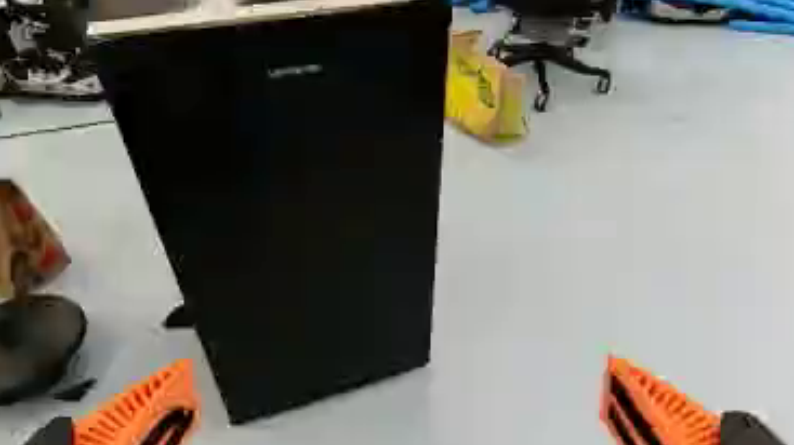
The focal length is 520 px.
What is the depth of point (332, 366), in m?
1.041
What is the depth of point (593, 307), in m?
1.301
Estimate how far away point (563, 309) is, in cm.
129.4
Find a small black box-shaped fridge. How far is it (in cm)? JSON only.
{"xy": [275, 85], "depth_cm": 65.8}
